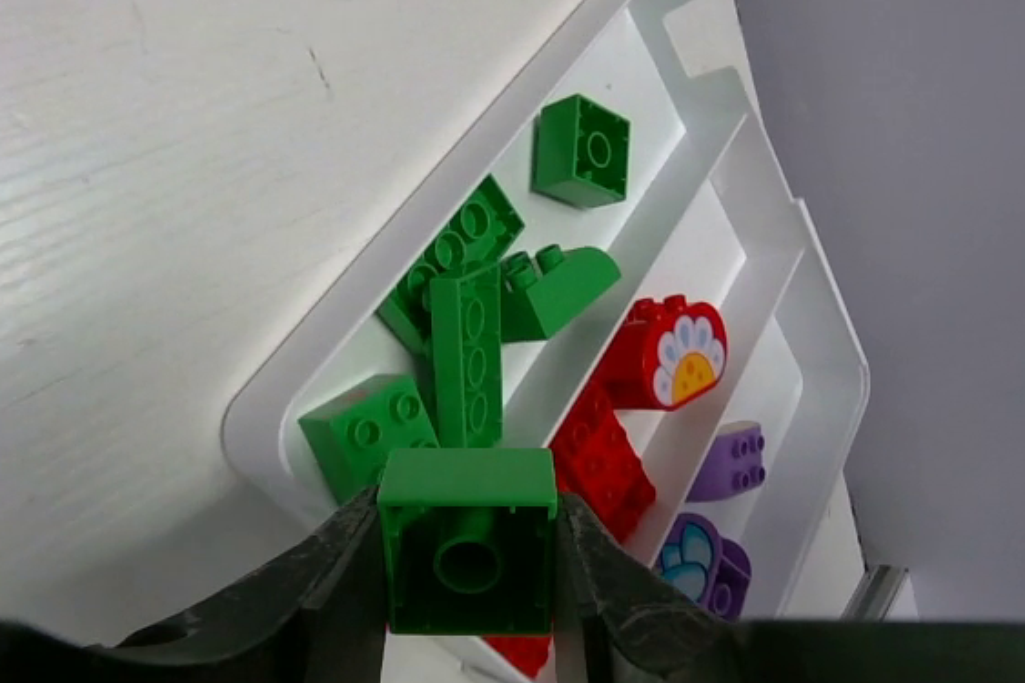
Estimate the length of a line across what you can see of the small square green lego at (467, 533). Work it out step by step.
True size ≈ 3.5 cm
Edge pixels: (467, 450), (467, 632)
Size in pixels = 632 − 450 = 182 px
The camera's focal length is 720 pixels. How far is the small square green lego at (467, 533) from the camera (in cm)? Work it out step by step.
Distance from the camera = focal length × true size ÷ size in pixels = 720 × 3.5 ÷ 182 = 13.8 cm
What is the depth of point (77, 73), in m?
0.17
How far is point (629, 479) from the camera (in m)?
0.29
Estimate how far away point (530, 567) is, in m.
0.14
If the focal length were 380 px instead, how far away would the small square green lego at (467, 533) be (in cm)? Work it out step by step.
Distance from the camera = focal length × true size ÷ size in pixels = 380 × 3.5 ÷ 182 = 7.3 cm
